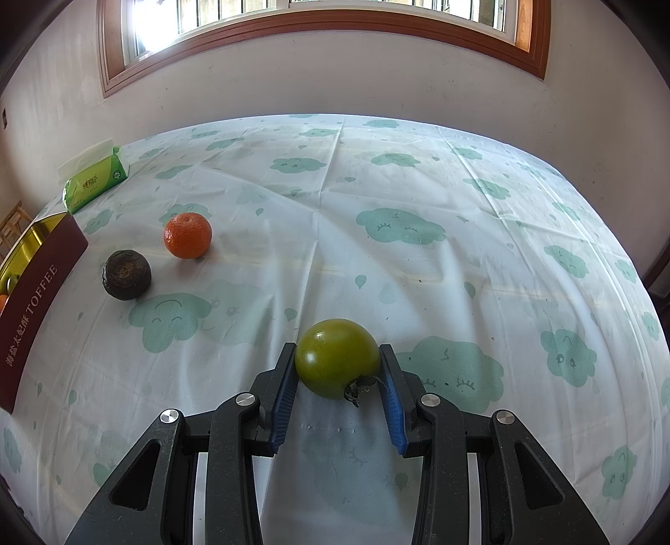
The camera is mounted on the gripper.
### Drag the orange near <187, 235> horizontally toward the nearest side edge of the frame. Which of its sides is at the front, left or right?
Left

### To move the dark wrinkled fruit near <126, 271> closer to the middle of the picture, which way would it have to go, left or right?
Right

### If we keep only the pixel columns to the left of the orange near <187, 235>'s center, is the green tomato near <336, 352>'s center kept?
No

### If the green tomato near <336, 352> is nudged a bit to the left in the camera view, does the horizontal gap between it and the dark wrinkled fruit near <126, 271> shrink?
Yes

